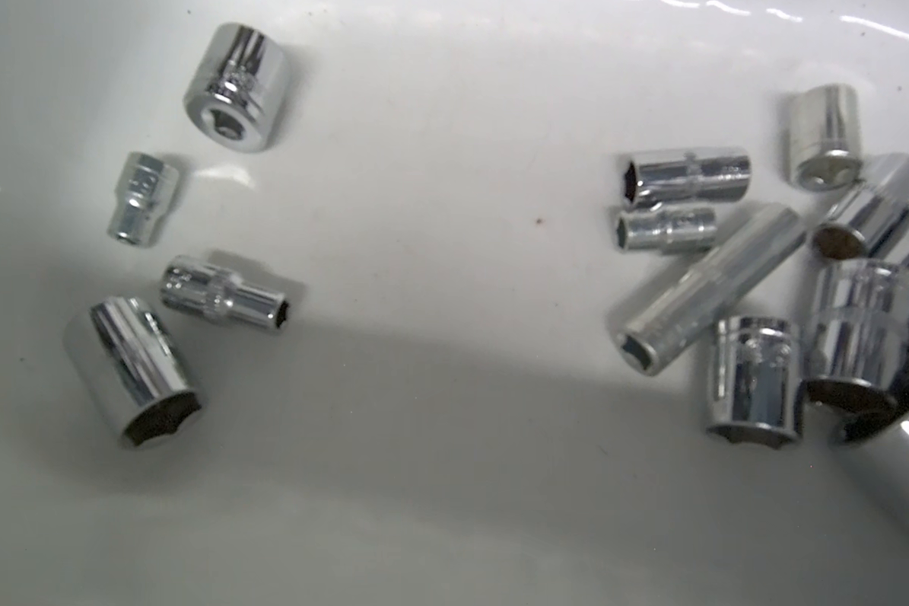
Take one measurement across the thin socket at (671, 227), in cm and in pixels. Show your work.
Real span ~ 2.1 cm
Edge pixels: (615, 227), (716, 227)
Span in pixels = 716 - 615 = 101 px
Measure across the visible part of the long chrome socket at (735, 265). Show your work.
Real span ~ 4.7 cm
Edge pixels: (626, 361), (795, 213)
Span in pixels = sqrt((795 - 626)**2 + (361 - 213)**2) = 225 px
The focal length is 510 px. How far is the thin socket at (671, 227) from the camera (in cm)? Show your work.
Distance = focal length * real span / span in pixels = 510 * 2.1 / 101 = 10.6 cm
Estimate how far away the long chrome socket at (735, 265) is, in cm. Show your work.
Distance = focal length * real span / span in pixels = 510 * 4.7 / 225 = 10.7 cm
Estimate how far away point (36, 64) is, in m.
0.116
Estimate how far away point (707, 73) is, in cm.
12.5
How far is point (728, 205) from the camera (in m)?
0.116
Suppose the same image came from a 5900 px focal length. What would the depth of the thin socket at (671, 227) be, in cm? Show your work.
Distance = focal length * real span / span in pixels = 5900 * 2.1 / 101 = 122.7 cm
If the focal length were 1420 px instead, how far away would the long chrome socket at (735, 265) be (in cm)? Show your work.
Distance = focal length * real span / span in pixels = 1420 * 4.7 / 225 = 29.7 cm
